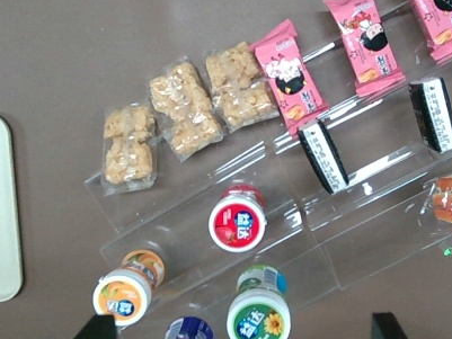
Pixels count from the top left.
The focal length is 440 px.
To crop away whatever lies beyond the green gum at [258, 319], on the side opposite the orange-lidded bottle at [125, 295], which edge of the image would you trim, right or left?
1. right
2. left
1
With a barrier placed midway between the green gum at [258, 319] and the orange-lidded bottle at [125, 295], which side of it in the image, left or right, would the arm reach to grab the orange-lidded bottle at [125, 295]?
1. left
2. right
1
